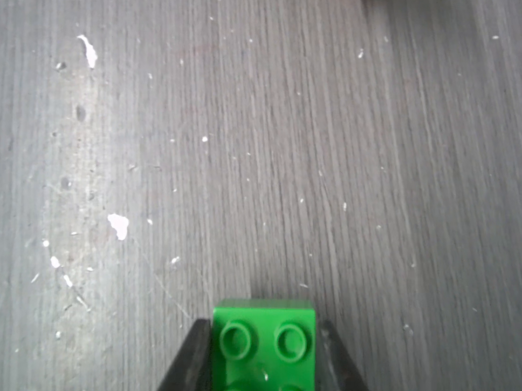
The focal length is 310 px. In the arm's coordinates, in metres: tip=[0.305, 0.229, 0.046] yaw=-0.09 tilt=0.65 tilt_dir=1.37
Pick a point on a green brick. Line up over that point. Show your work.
Green brick: pixel (264, 332)
Where the gripper would land: (276, 335)
Offset right in the picture ≈ -0.003 m
Offset up in the picture ≈ 0.002 m
Picture right, in the arm's axes = (cos(yaw), sin(yaw)) = (cos(-0.09), sin(-0.09)) = (0.996, -0.090)
Picture up, in the arm's axes = (-sin(yaw), cos(yaw)) = (0.090, 0.996)
Move = offset right · picture right + offset up · picture up = -0.003 · (0.996, -0.090) + 0.002 · (0.090, 0.996) = (-0.003, 0.002) m
New position = tip + move = (0.305, 0.229) + (-0.003, 0.002) = (0.302, 0.231) m
Length of the move = √((-0.003)² + 0.002²) = 0.004 m
Lined up already (within 0.02 m)? 0.004 < 0.02, so yes
